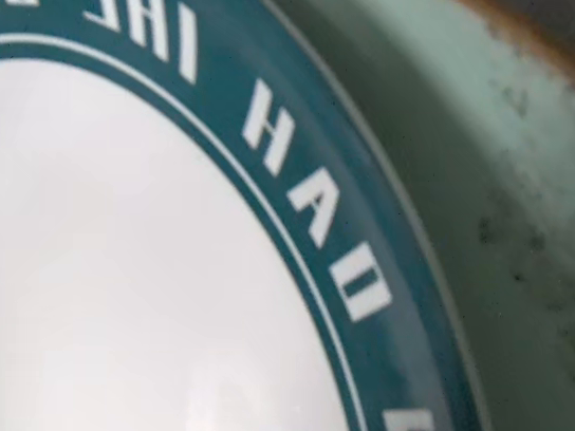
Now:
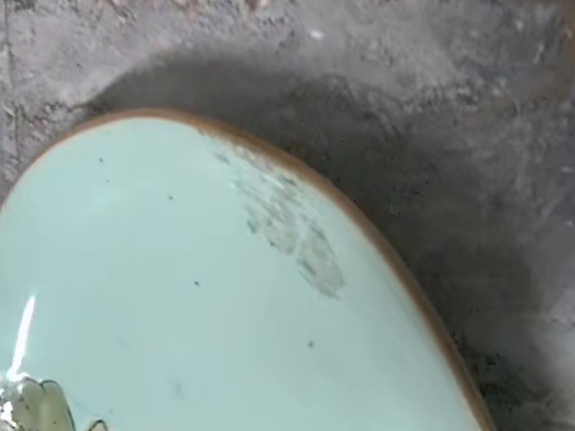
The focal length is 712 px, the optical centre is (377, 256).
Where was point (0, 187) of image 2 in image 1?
out of view
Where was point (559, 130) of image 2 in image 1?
out of view
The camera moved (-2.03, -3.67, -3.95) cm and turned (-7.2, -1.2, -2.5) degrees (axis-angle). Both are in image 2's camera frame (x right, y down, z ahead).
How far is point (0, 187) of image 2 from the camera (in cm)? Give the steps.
In image 1: out of view, so can't triangulate
Depth by eye ≈ 25.1 cm
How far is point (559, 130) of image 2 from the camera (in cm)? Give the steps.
In image 1: out of view, so can't triangulate
Depth by eye ≈ 13.4 cm
